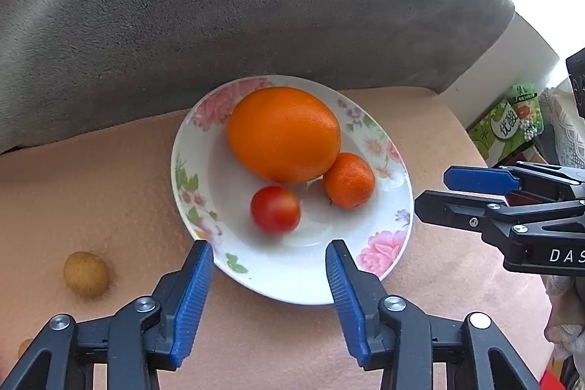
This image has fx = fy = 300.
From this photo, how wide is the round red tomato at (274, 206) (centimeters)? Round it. About 3 centimeters, judging by the image.
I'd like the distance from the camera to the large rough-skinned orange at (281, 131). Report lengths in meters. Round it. Roughly 0.17 meters.
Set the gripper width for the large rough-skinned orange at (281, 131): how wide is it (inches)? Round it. Maybe 3 inches.
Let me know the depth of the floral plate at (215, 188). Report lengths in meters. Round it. The camera is 0.19 meters from the floral plate at (215, 188).
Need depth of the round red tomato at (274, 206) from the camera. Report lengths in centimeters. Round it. Maybe 18 centimeters.
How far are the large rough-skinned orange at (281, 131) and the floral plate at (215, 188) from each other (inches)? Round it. roughly 2 inches
